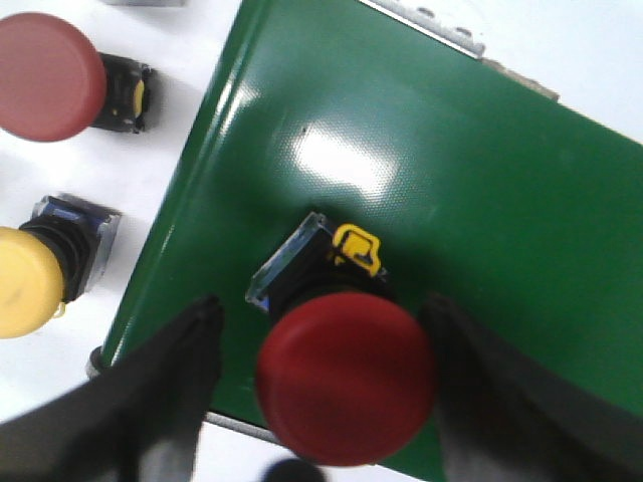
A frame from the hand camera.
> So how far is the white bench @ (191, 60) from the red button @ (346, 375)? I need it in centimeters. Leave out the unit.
16.8
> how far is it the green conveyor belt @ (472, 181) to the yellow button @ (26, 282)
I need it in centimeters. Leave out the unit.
15.3
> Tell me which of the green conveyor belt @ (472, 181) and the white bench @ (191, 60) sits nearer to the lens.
green conveyor belt
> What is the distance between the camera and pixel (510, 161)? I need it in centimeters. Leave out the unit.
17.3
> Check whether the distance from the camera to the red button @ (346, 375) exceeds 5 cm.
Yes.
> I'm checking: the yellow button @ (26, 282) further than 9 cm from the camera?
Yes.
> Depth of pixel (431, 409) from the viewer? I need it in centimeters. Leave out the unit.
11.0
